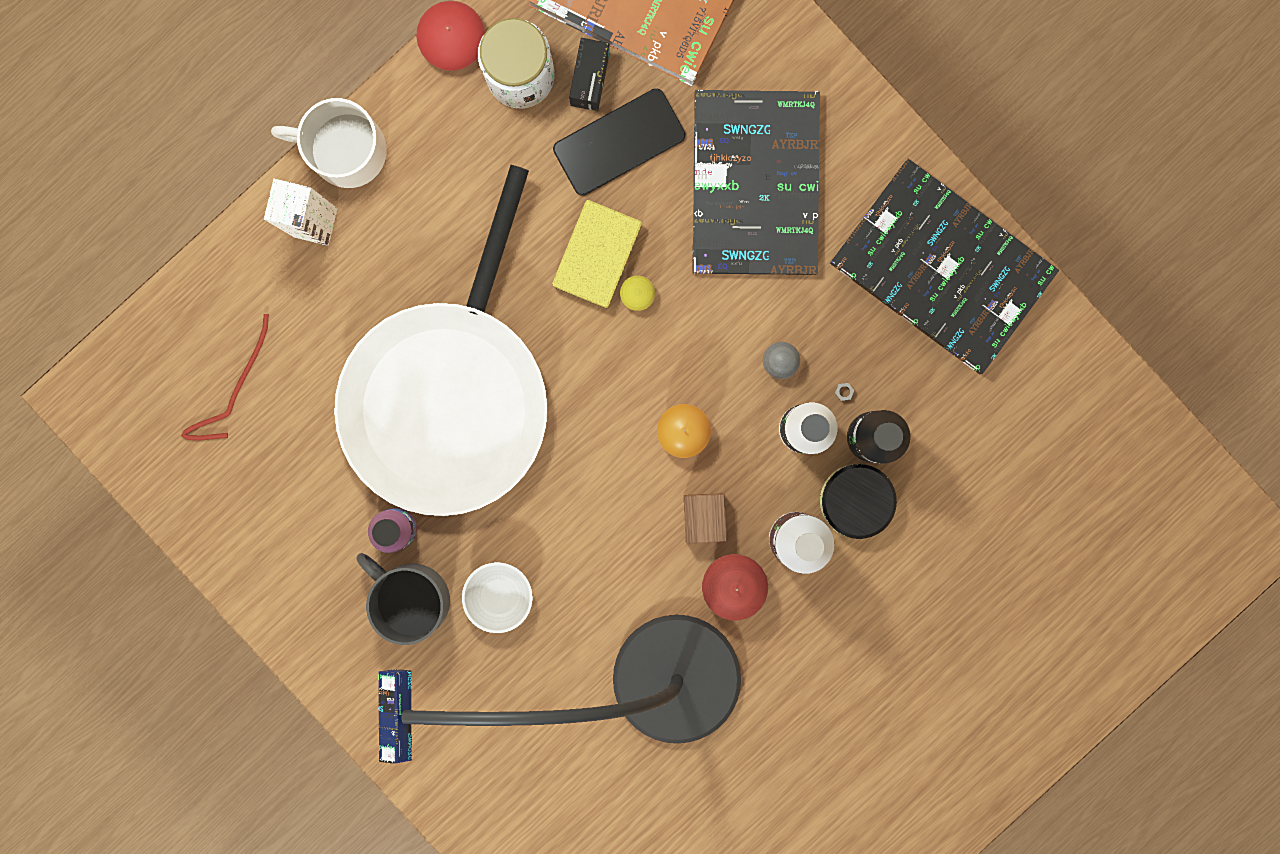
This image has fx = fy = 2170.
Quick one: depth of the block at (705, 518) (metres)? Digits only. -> 2.45
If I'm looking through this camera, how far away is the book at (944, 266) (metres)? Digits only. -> 2.47
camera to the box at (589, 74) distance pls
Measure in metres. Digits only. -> 2.43
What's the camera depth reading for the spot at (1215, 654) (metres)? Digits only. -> 3.14
